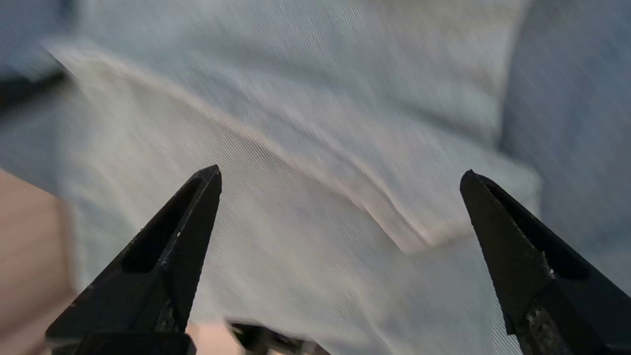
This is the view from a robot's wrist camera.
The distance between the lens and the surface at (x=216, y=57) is 0.21 m.
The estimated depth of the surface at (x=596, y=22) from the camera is 0.15 m.
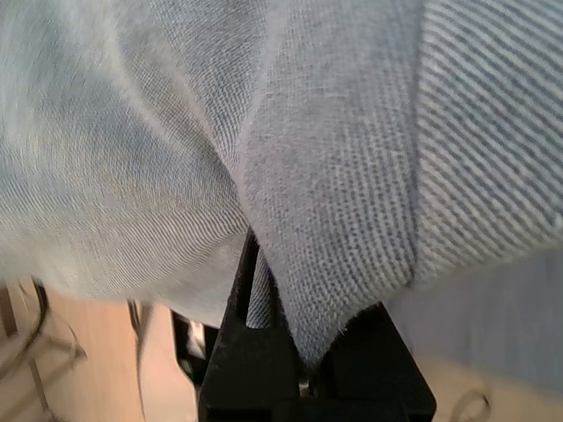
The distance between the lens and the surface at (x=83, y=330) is 1.33 m.
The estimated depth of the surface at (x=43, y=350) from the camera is 1.45 m.
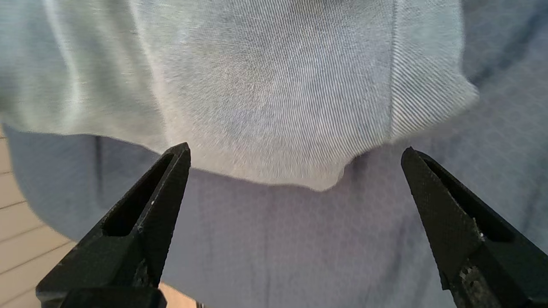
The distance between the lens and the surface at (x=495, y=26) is 0.15 m.
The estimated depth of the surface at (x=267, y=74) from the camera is 0.17 m.
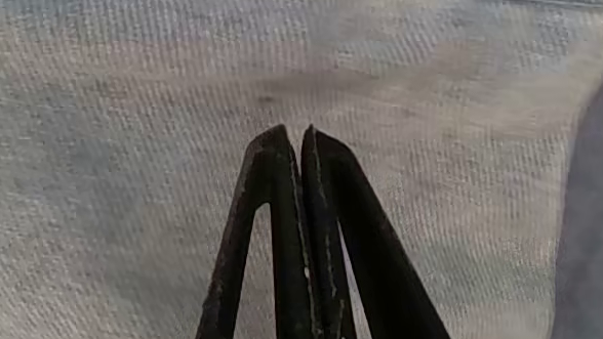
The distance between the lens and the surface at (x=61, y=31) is 0.11 m.
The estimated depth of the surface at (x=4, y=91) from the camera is 0.12 m.
